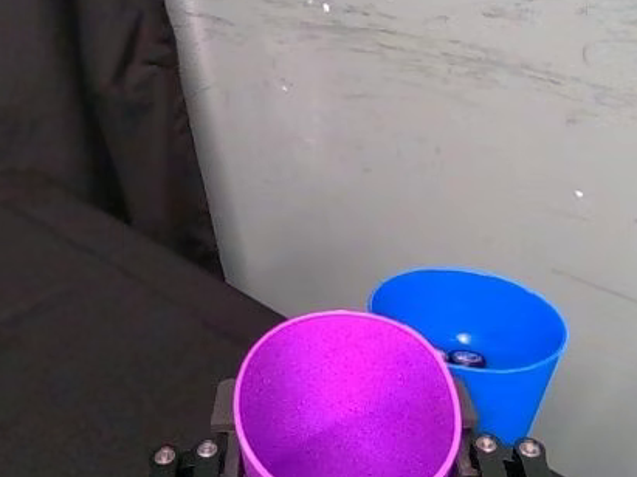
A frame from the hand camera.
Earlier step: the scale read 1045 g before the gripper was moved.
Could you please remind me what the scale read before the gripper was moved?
The scale read 1045 g before the gripper was moved.

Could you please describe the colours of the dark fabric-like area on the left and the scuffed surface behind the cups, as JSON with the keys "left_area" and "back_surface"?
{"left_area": "black", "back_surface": "grey"}

camera to the spot at <533, 152> distance pls
Report lengths in cm. Round it.
The camera is 58 cm from the spot at <533, 152>.

Compute the depth of the spot at <510, 270> in camera coordinates. Report lengths in cm. Round it.
Roughly 66 cm from the viewpoint.

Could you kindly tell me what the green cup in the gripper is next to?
The cup in the gripper is actually purple or magenta rather than green, and it is next to a blue cup.

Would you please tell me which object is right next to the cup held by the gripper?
A blue cup is right next to the held cup, just behind it and to the right.

